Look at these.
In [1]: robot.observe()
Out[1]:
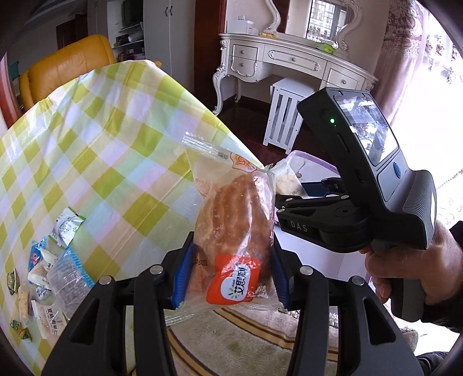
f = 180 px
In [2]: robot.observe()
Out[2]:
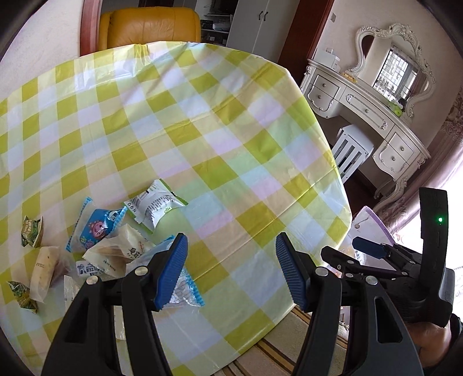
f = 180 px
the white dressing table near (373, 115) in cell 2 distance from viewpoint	34.5 in
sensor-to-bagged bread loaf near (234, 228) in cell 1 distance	3.8 in
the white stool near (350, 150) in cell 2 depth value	38.5 in
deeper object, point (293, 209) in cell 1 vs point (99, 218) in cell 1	point (99, 218) in cell 1
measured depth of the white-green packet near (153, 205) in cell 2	7.8 in
